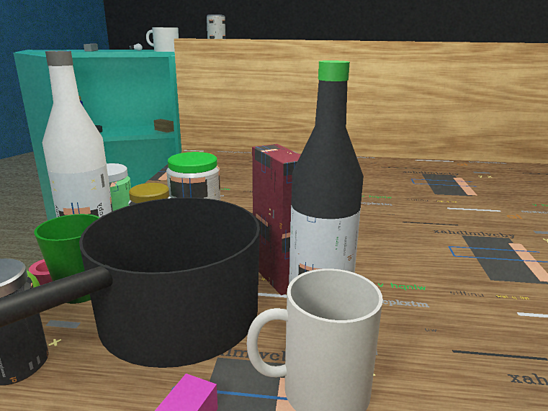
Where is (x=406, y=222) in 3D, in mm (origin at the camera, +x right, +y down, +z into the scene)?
(245, 32, 798)

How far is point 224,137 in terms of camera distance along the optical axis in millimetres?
1242

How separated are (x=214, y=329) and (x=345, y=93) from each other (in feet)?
0.902

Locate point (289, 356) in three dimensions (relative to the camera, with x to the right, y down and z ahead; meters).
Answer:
(0.014, 0.138, 0.394)

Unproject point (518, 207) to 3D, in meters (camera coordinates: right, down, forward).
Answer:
(0.495, 0.004, 0.872)

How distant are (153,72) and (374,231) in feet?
4.042

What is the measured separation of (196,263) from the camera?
622 mm

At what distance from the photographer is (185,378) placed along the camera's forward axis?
0.398 meters

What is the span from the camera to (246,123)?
121.9 centimetres

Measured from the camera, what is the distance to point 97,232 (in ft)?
1.697

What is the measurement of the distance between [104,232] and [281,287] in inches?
9.20

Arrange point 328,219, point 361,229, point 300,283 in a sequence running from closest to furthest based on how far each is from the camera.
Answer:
point 300,283 < point 328,219 < point 361,229

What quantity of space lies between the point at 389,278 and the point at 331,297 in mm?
214

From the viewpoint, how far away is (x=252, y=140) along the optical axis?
48.66 inches

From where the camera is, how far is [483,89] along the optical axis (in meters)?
1.113

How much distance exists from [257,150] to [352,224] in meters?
0.176

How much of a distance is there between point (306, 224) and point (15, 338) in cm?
30.2

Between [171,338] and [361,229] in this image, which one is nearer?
[171,338]

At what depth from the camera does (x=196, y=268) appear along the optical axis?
0.415 meters

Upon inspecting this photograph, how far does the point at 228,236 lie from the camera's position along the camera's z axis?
23.14 inches

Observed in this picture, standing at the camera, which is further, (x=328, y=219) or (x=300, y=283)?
(x=328, y=219)

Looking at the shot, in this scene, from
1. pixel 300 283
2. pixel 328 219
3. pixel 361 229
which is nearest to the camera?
pixel 300 283
